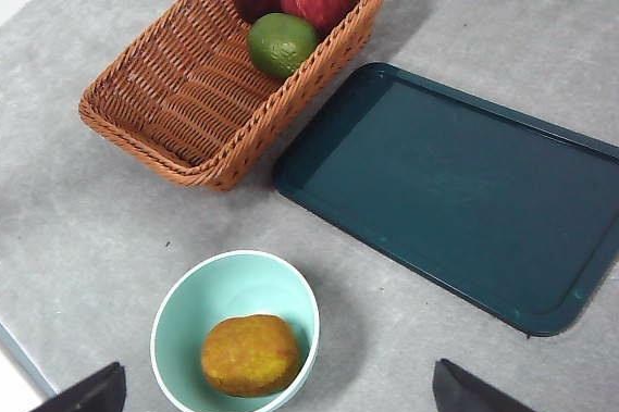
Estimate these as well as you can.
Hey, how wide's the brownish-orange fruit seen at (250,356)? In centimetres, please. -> Just about 6.9 centimetres.
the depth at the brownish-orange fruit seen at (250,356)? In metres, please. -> It's 0.330 metres away.
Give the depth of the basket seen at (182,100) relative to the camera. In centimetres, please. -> Roughly 51.7 centimetres from the viewpoint.
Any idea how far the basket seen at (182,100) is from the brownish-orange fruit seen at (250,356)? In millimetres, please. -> The distance is about 310 millimetres.
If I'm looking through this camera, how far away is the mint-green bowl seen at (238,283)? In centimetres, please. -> Its depth is about 37.9 centimetres.
